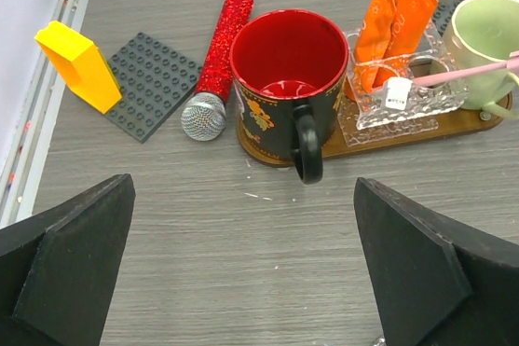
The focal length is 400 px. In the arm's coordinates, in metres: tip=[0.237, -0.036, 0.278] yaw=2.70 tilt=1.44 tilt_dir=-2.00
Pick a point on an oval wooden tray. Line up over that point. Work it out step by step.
Oval wooden tray: pixel (465, 122)
Where the gripper would land: (268, 310)
Gap right in the image ≈ 0.217 m
Gap up in the image ≈ 0.178 m
Image right, in the arm's axes = (cos(yaw), sin(yaw)) = (cos(2.70), sin(2.70)) = (-0.904, 0.427)
Image up, in the arm's axes = (-sin(yaw), cos(yaw)) = (-0.427, -0.904)
Move = gap right × image right + gap up × image up = 0.217 × (-0.904, 0.427) + 0.178 × (-0.427, -0.904) = (-0.272, -0.068) m
Goal = tip + move = (0.237, -0.036) + (-0.272, -0.068) = (-0.035, -0.104) m
Length of the move = √((-0.272)² + (-0.068)²) = 0.280 m
Already lined up (within 0.02 m)? 0.280 ≥ 0.02, so no
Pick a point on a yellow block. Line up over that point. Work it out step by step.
Yellow block: pixel (78, 65)
Where the gripper would land: (268, 310)
Gap right in the image ≈ -0.192 m
Gap up in the image ≈ 0.228 m
Image right, in the arm's axes = (cos(yaw), sin(yaw)) = (cos(2.70), sin(2.70)) = (-0.904, 0.427)
Image up, in the arm's axes = (-sin(yaw), cos(yaw)) = (-0.427, -0.904)
Move = gap right × image right + gap up × image up = -0.192 × (-0.904, 0.427) + 0.228 × (-0.427, -0.904) = (0.076, -0.288) m
Goal = tip + move = (0.237, -0.036) + (0.076, -0.288) = (0.313, -0.324) m
Length of the move = √(0.076² + (-0.288)²) = 0.298 m
Already lined up (within 0.02 m)? 0.298 ≥ 0.02, so no
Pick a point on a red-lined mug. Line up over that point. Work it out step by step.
Red-lined mug: pixel (289, 70)
Where the gripper would land: (268, 310)
Gap right in the image ≈ 0.031 m
Gap up in the image ≈ 0.231 m
Image right, in the arm's axes = (cos(yaw), sin(yaw)) = (cos(2.70), sin(2.70)) = (-0.904, 0.427)
Image up, in the arm's axes = (-sin(yaw), cos(yaw)) = (-0.427, -0.904)
Move = gap right × image right + gap up × image up = 0.031 × (-0.904, 0.427) + 0.231 × (-0.427, -0.904) = (-0.127, -0.196) m
Goal = tip + move = (0.237, -0.036) + (-0.127, -0.196) = (0.110, -0.232) m
Length of the move = √((-0.127)² + (-0.196)²) = 0.234 m
Already lined up (within 0.02 m)? 0.234 ≥ 0.02, so no
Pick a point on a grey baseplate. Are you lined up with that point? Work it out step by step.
Grey baseplate: pixel (152, 81)
Where the gripper would land: (268, 310)
Gap right in the image ≈ -0.140 m
Gap up in the image ≈ 0.271 m
Image right, in the arm's axes = (cos(yaw), sin(yaw)) = (cos(2.70), sin(2.70)) = (-0.904, 0.427)
Image up, in the arm's axes = (-sin(yaw), cos(yaw)) = (-0.427, -0.904)
Move = gap right × image right + gap up × image up = -0.140 × (-0.904, 0.427) + 0.271 × (-0.427, -0.904) = (0.011, -0.305) m
Goal = tip + move = (0.237, -0.036) + (0.011, -0.305) = (0.248, -0.341) m
Length of the move = √(0.011² + (-0.305)²) = 0.305 m
Lined up (within 0.02 m)? 0.305 ≥ 0.02, so no
